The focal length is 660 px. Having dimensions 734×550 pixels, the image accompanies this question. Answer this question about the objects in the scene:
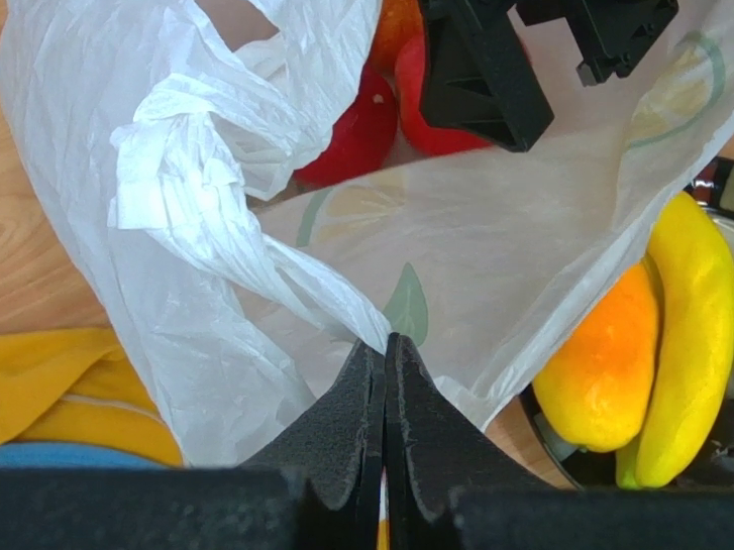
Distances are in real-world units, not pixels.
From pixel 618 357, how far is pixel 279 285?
23.5 centimetres

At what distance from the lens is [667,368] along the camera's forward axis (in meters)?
0.312

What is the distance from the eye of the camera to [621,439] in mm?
312

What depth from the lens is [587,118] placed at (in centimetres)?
25.5

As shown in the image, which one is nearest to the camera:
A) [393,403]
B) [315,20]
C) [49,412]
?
[393,403]

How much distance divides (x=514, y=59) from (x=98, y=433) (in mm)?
287

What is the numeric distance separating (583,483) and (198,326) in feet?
0.890

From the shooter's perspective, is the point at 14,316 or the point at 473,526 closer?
the point at 473,526

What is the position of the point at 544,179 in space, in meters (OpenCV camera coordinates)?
(0.070, -0.038, 0.255)

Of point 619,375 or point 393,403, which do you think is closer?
point 393,403

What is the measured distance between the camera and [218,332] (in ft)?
0.426

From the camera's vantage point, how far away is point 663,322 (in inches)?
12.90

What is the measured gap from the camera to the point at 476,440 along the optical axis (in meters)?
0.089

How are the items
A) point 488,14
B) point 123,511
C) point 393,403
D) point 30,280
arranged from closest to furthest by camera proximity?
point 123,511, point 393,403, point 488,14, point 30,280

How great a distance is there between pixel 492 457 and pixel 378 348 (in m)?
0.056

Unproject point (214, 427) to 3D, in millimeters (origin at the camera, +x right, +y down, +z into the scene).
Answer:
(-32, 32, 138)

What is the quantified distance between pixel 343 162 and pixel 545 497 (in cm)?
33.0

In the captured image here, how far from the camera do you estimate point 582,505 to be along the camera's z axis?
0.108 feet

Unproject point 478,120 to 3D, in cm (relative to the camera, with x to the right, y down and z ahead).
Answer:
(4.7, -6.6, 27.7)

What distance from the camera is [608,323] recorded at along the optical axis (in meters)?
0.317

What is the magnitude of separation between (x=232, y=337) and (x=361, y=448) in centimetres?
5.2

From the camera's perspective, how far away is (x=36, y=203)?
40.7 cm

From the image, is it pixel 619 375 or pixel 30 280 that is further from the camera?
pixel 30 280
